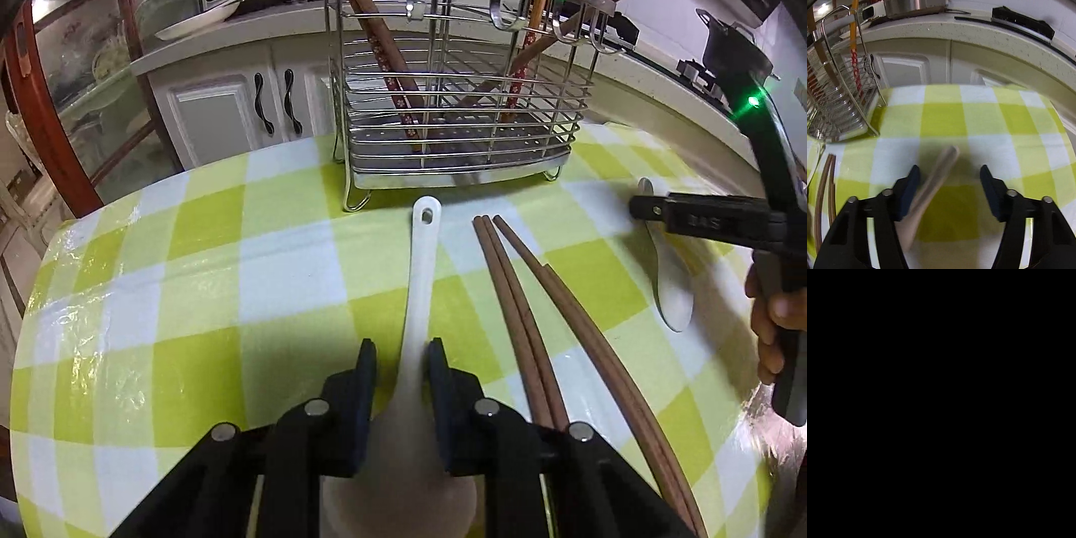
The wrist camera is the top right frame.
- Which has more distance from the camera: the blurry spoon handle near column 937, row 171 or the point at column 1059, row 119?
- The point at column 1059, row 119 sits farther back.
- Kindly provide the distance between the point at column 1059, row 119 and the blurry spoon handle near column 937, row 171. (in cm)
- Looks like 24.0cm.
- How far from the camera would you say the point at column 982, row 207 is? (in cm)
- Somewhere near 10.4cm.
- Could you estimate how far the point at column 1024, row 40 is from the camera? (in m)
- About 0.133m from the camera.
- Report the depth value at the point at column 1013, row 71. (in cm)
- 20.7cm from the camera.
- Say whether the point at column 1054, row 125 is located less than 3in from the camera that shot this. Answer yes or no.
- no
